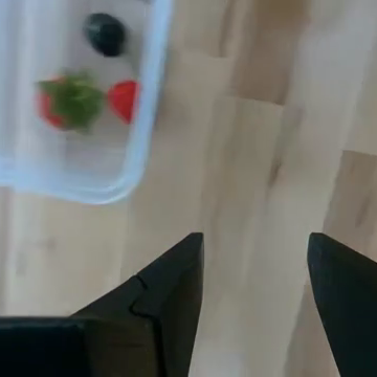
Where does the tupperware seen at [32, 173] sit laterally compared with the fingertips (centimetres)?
15.1 cm to the left.
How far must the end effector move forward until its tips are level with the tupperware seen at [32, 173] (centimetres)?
13.0 cm.
